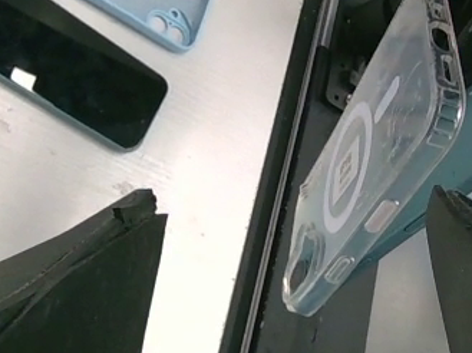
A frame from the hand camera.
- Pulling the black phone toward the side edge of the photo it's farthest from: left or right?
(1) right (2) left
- 1
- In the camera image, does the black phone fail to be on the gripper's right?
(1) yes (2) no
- 1
